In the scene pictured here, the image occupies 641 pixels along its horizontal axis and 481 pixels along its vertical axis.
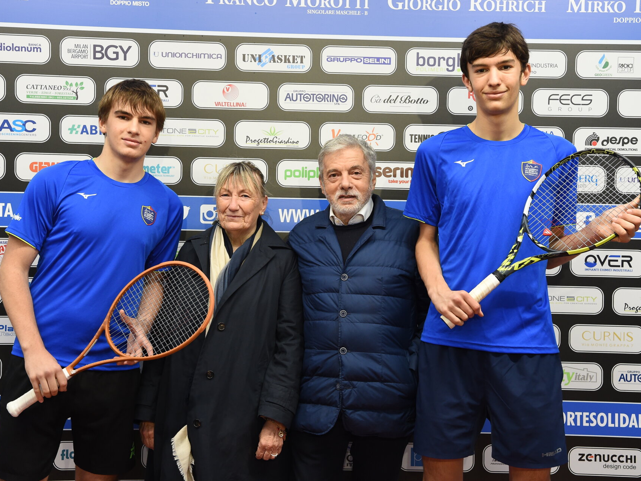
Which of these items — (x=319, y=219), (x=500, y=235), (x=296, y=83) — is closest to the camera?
(x=500, y=235)

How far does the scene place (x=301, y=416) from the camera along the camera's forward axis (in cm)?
233

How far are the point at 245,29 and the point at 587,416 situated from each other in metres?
3.58

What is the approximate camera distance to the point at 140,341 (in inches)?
92.9

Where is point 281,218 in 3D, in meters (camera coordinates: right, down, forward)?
(-0.27, -0.15, 3.21)

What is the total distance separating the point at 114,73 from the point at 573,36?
318cm

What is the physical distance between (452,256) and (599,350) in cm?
174

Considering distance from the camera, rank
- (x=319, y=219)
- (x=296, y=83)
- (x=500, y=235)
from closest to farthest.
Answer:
1. (x=500, y=235)
2. (x=319, y=219)
3. (x=296, y=83)

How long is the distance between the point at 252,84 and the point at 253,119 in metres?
0.24

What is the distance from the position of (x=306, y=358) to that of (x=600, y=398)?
2.23m

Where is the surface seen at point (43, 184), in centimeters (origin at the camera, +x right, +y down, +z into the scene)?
(-144, -29, 237)

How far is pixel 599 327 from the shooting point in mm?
3202

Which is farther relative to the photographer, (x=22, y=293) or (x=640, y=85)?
(x=640, y=85)

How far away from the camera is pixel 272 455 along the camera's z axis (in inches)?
90.5

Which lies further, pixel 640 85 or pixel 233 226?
pixel 640 85

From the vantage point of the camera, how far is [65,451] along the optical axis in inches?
125

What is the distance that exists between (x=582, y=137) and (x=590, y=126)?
0.10m

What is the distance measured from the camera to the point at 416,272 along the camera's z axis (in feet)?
8.06

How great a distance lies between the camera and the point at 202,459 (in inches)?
86.9

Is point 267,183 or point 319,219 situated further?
point 267,183

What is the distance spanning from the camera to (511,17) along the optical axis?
320 centimetres

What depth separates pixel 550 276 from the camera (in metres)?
3.22

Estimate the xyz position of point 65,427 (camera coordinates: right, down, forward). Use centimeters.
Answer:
(-171, 126, 306)
